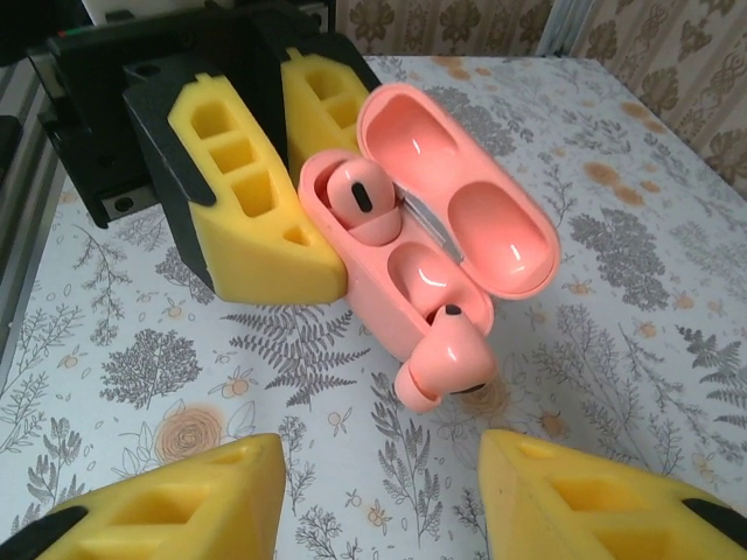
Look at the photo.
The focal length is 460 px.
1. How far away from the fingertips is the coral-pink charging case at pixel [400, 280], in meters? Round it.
It measures 0.04 meters.
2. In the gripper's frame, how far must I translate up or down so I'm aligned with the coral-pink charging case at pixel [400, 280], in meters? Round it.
The gripper should go 0.03 meters up.
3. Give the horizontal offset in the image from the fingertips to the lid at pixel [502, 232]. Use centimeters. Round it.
My estimate is 3 centimeters right.
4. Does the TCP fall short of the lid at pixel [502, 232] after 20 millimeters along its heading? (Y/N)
Y.
